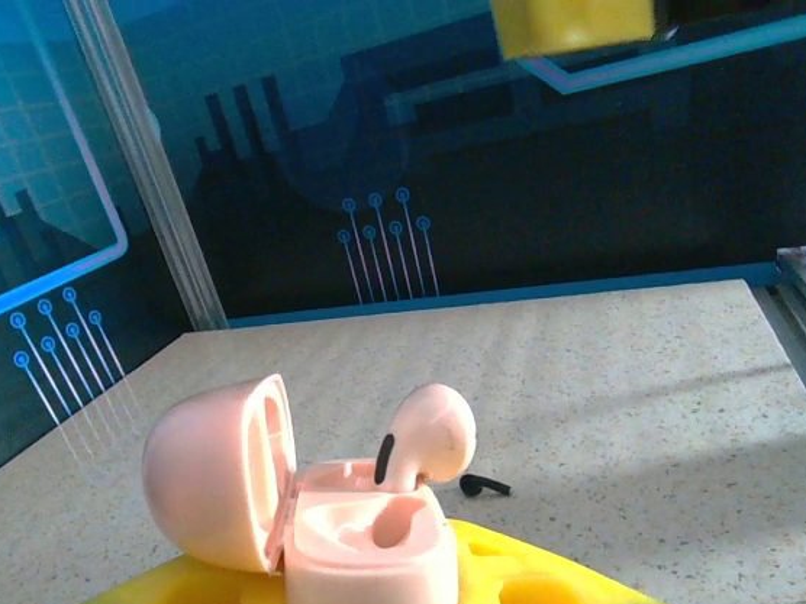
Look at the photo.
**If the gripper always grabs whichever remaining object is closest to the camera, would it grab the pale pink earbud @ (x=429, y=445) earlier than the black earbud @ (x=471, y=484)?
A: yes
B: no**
A

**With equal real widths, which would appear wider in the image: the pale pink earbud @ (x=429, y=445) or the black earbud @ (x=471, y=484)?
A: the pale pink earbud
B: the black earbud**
A

